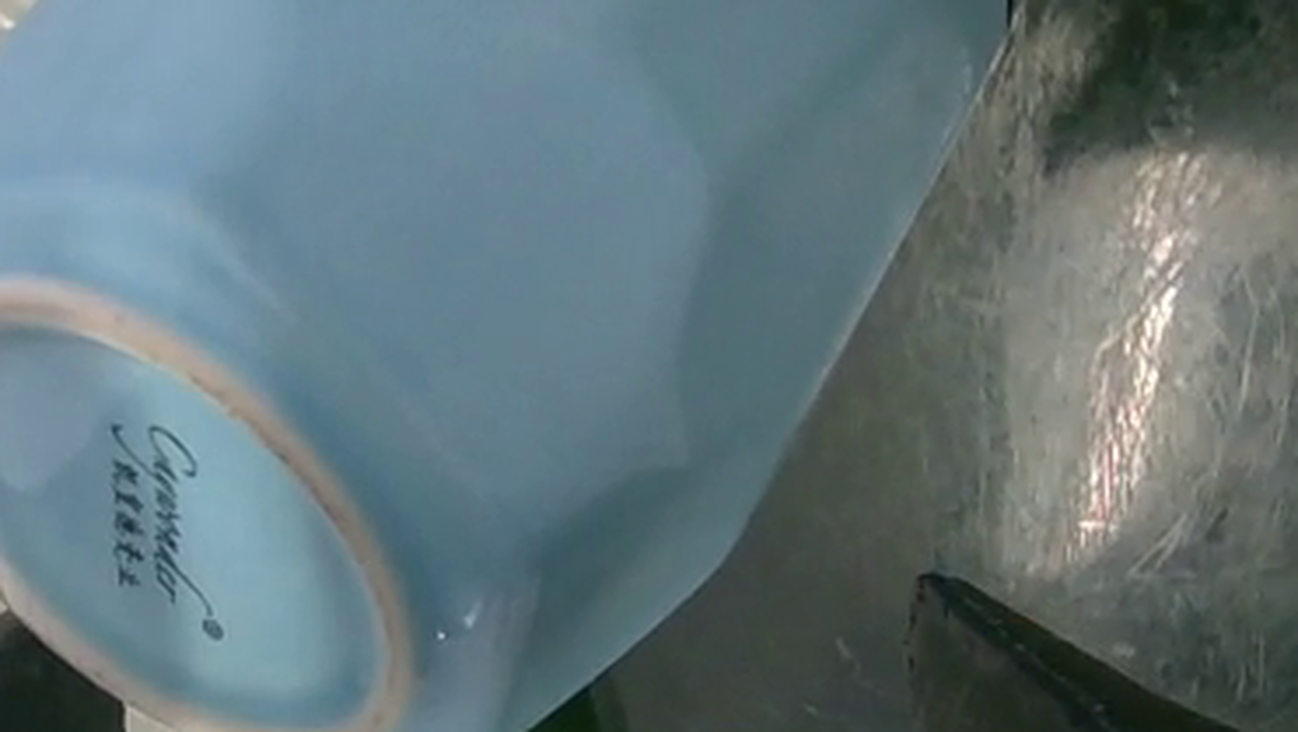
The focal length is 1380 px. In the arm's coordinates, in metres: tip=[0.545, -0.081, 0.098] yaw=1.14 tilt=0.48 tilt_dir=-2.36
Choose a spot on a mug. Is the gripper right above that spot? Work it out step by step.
Mug: at (372, 288)
Going straight down, the gripper lands at: (769, 253)
Offset right in the picture ≈ 0.006 m, after correcting for the viewing angle (in raw pixels, the point is left of the landing spot)
Offset up in the picture ≈ 0.061 m, after correcting for the viewing angle (in raw pixels, the point is below the landing spot)
Picture right, in the arm's axes = (cos(yaw), sin(yaw)) = (cos(1.14), sin(1.14)) = (0.418, 0.909)
Picture up, in the arm's axes = (-sin(yaw), cos(yaw)) = (-0.909, 0.418)
Move = offset right * picture right + offset up * picture up = 0.006 * (0.418, 0.909) + 0.061 * (-0.909, 0.418) = (-0.053, 0.031) m
Target = tip + move = (0.545, -0.081) + (-0.053, 0.031) = (0.492, -0.050) m
Distance to move = sqrt((-0.053)^2 + 0.031^2) = 0.061 m
Lined up (within 0.02 m)? 0.061 >= 0.02, so no
